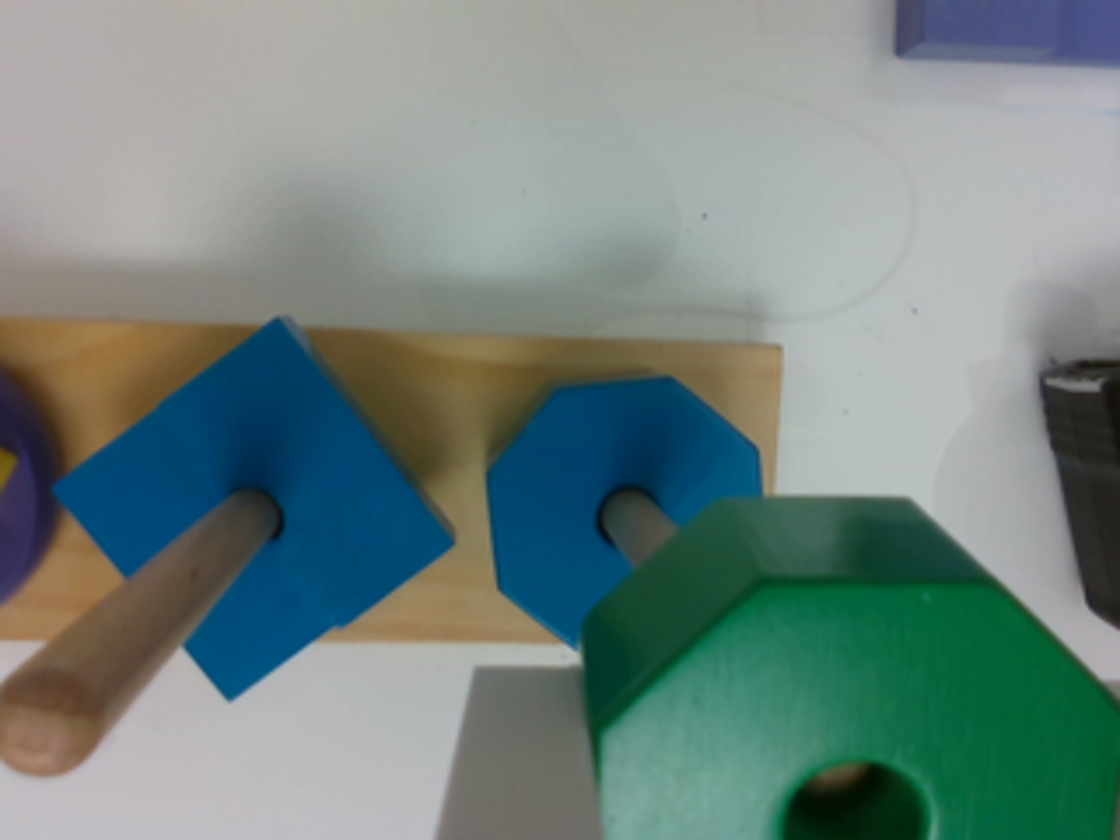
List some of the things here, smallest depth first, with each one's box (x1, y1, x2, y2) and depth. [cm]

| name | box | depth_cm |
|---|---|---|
| blue square block | [56, 318, 452, 700] | 25.4 |
| blue octagonal block | [486, 378, 763, 648] | 26.7 |
| purple round block | [0, 374, 56, 602] | 27.2 |
| wooden peg board | [0, 318, 780, 640] | 29.5 |

